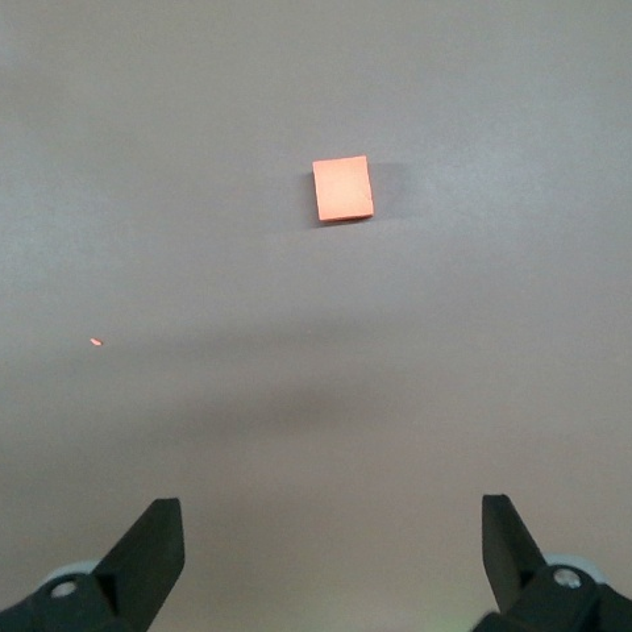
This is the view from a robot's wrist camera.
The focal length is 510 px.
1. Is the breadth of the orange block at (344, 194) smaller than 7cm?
yes
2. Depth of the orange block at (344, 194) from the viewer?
roughly 56cm
